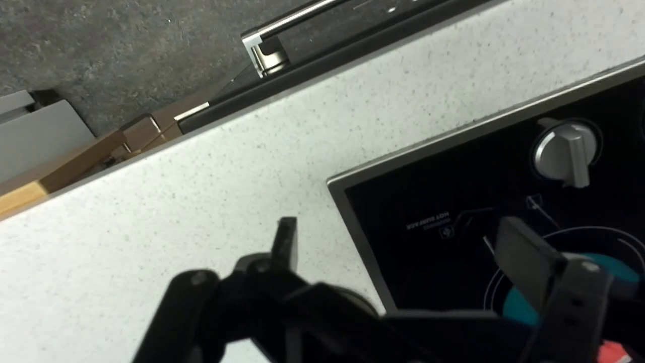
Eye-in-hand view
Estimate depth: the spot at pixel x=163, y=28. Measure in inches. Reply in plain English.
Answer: The spot at pixel x=163, y=28 appears at a camera distance of 42.5 inches.
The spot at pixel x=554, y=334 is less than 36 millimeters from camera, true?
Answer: no
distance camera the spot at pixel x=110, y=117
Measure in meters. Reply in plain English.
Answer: The spot at pixel x=110, y=117 sits 1.217 meters from the camera.
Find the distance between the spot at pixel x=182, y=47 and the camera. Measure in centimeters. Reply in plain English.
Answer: The spot at pixel x=182, y=47 is at a depth of 110.1 centimeters.
